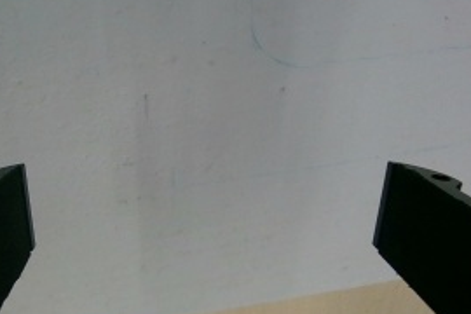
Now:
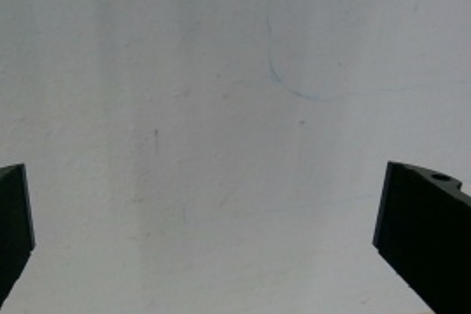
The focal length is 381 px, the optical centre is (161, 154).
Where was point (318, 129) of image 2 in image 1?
[298, 96]
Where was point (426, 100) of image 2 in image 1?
[399, 69]
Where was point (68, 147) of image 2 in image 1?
[63, 110]
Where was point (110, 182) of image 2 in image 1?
[103, 145]
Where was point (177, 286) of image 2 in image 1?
[167, 251]
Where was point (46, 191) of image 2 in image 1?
[41, 154]
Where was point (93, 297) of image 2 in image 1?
[86, 262]
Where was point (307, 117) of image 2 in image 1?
[288, 84]
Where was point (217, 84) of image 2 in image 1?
[202, 51]
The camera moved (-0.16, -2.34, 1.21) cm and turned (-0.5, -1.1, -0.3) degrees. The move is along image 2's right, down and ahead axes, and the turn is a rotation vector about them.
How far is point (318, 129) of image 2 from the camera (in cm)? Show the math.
In image 1: (298, 96)
Lens distortion: small
Corrected for the turn = (298, 96) rotated by (0.5, 1.1, 0.3) degrees = (307, 93)
Disparity in y = 93 - 129 = -36 px
Pixels from centre = 93 - 154 = -61 px
Depth = (focal length * move down - pixels from centre * move ahead) / disparity = (381 * (-2.34) - (-61) * 1.21) / (-36) = (-891.54 - (-73.81)) / (-36) = -817.73 / (-36) = 22.7 cm
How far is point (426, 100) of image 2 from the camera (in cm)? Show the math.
In image 1: (399, 69)
Lens distortion: small
Corrected for the turn = (399, 69) rotated by (0.5, 1.1, 0.3) degrees = (410, 66)
Disparity in y = 66 - 100 = -34 px
Pixels from centre = 66 - 154 = -88 px
Depth = (focal length * move down - pixels from centre * move ahead) / disparity = (381 * (-2.34) - (-88) * 1.21) / (-34) = (-891.54 - (-106.48)) / (-34) = -785.06 / (-34) = 23.1 cm
